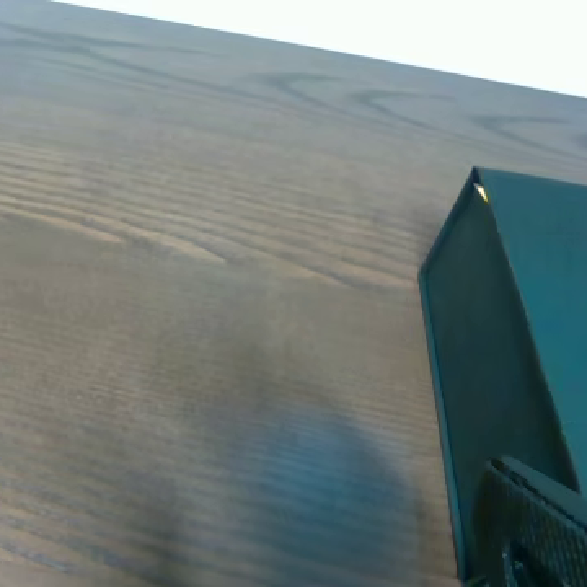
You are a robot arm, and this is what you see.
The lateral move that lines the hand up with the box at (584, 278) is 15 centimetres to the right.
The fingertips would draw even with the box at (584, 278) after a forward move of 13 centimetres.
